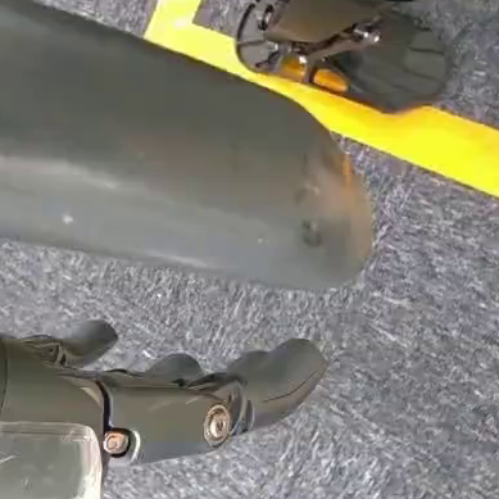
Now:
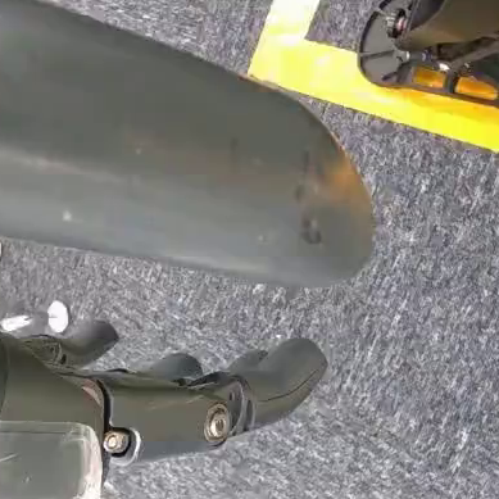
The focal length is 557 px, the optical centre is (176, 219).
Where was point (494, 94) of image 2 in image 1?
[344, 86]
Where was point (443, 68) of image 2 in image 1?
[302, 61]
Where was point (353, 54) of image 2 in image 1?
[232, 41]
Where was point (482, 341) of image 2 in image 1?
[326, 299]
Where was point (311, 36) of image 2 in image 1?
[197, 20]
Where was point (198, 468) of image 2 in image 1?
hidden
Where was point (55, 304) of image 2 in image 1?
out of view
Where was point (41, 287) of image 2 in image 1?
out of view
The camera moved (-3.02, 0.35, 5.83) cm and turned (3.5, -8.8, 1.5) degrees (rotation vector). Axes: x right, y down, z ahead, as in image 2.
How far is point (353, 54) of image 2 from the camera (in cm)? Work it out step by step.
Match in image 1: (232, 41)
Lens distortion: small
With the camera's turn undone = (232, 41) rotated by (-3.5, 8.8, -1.5) degrees = (314, 71)
Shift in x = 314 - 353 = -39 px
Pixels from centre = 314 - 176 = 138 px
Depth = (focal length × move right - pixels from centre × move ahead) / shift = (557 × (-3.02) - 138 × 5.83) / (-39) = (-1682.14 - 804.54) / (-39) = -2486.68 / (-39) = 63.8 cm
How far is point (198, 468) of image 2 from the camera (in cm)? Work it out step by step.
Match in image 1: hidden, so can't triangulate
Estimated depth ≈ 74.4 cm
